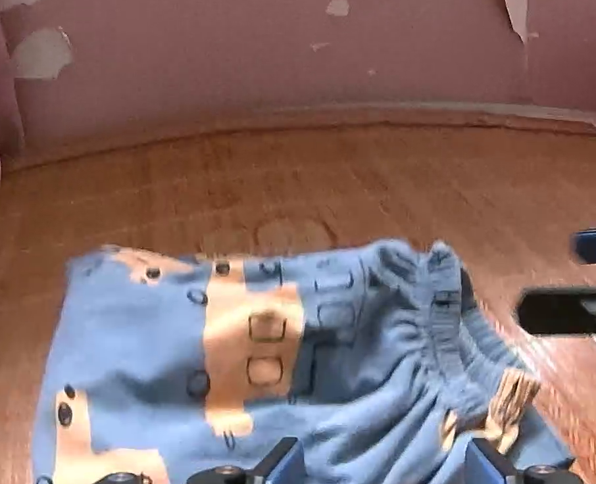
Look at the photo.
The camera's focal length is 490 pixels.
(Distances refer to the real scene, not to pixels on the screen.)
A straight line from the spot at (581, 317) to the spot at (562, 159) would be 0.437 metres long.
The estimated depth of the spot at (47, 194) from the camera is 0.399 metres.
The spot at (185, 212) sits 0.368 metres from the camera.
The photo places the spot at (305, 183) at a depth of 0.412 metres.
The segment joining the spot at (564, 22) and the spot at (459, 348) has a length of 0.681 metres.
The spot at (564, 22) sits 0.614 metres from the camera.
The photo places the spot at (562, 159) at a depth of 0.521 metres.
